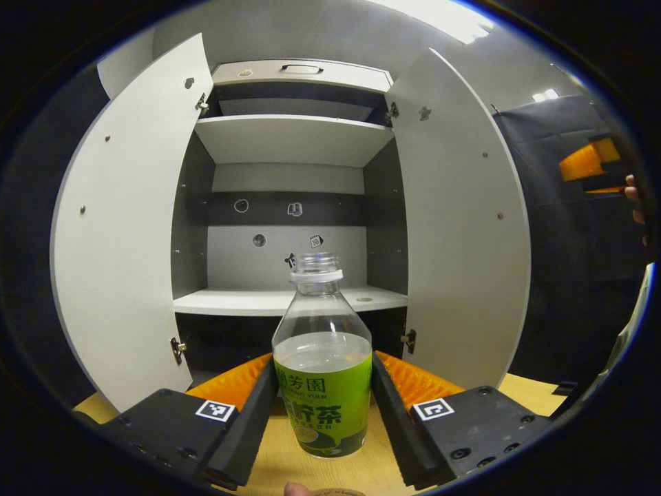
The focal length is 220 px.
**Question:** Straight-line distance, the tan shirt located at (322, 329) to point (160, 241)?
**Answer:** I don't see the tan shirt anywhere in the frame.

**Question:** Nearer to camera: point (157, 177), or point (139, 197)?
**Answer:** point (139, 197)

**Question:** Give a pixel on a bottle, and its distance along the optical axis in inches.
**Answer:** (321, 368), 3.9 inches

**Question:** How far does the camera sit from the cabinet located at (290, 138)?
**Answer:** about 19.9 inches

